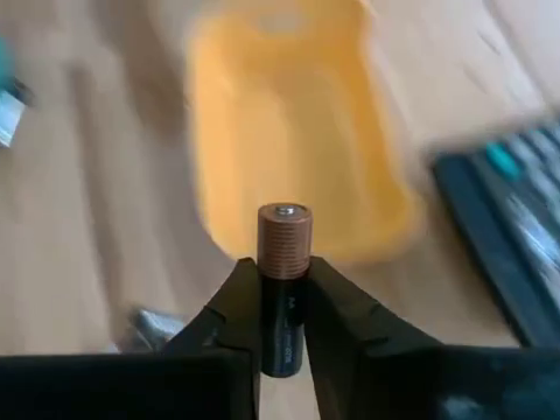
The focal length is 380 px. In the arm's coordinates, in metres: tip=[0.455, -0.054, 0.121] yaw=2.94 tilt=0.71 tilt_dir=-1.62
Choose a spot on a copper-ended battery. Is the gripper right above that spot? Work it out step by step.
Copper-ended battery: at (284, 219)
Spot straight below the gripper: (281, 276)
Gap right in the image ≈ 0.002 m
Gap up in the image ≈ 0.010 m
Image right, in the arm's axes = (cos(yaw), sin(yaw)) = (cos(2.94), sin(2.94)) = (-0.980, 0.200)
Image up, in the arm's axes = (-sin(yaw), cos(yaw)) = (-0.200, -0.980)
Move = gap right × image right + gap up × image up = 0.002 × (-0.980, 0.200) + 0.010 × (-0.200, -0.980) = (-0.004, -0.009) m
Target = tip + move = (0.455, -0.054) + (-0.004, -0.009) = (0.451, -0.063) m
Length of the move = √((-0.004)² + (-0.009)²) = 0.010 m
Lined up (within 0.02 m)? 0.010 < 0.02, so yes
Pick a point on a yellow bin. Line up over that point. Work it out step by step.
Yellow bin: at (289, 139)
Spot straight below the gripper: (281, 276)
Gap right in the image ≈ 0.004 m
Gap up in the image ≈ 0.113 m
Image right, in the arm's axes = (cos(yaw), sin(yaw)) = (cos(2.94), sin(2.94)) = (-0.980, 0.200)
Image up, in the arm's axes = (-sin(yaw), cos(yaw)) = (-0.200, -0.980)
Move = gap right × image right + gap up × image up = 0.004 × (-0.980, 0.200) + 0.113 × (-0.200, -0.980) = (-0.027, -0.110) m
Target = tip + move = (0.455, -0.054) + (-0.027, -0.110) = (0.428, -0.164) m
Length of the move = √((-0.027)² + (-0.110)²) = 0.113 m
Lined up before moving (within 0.02 m)? 0.113 ≥ 0.02, so no
